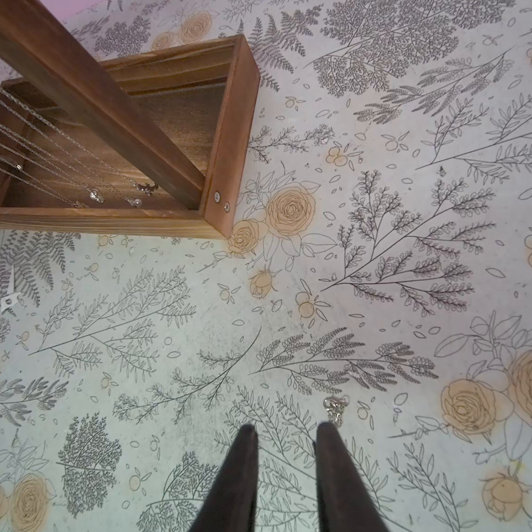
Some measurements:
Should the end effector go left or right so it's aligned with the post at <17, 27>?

left

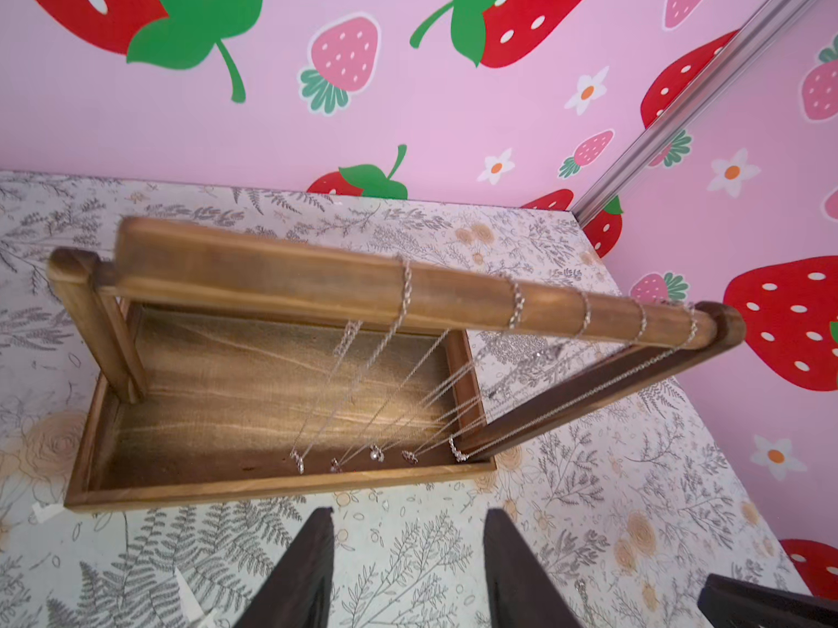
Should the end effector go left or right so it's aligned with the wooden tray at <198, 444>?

left

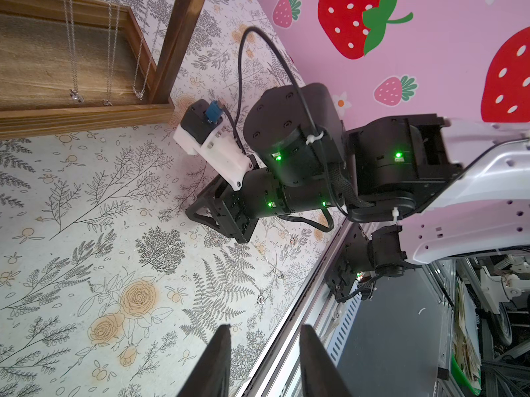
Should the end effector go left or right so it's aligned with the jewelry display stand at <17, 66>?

left

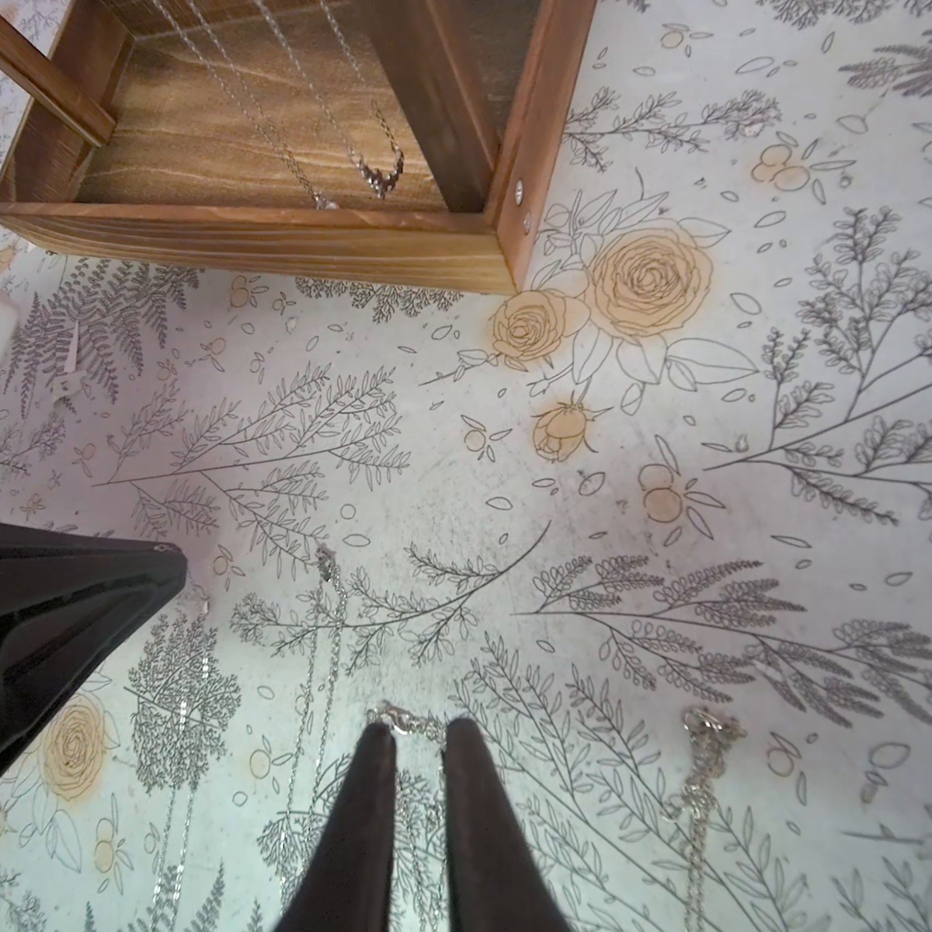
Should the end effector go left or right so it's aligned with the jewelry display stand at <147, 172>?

left

